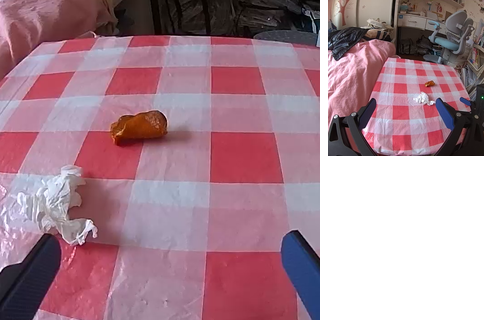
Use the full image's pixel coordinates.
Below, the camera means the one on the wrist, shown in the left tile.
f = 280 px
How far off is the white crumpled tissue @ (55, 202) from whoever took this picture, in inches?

6.9 in.

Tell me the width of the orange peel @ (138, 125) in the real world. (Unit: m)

0.023 m.

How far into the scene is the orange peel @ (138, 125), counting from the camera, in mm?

224 mm.

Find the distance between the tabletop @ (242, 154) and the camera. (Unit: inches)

8.5 in.

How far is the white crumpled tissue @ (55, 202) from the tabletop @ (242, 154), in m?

0.144 m.

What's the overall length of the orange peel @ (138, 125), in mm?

49 mm.

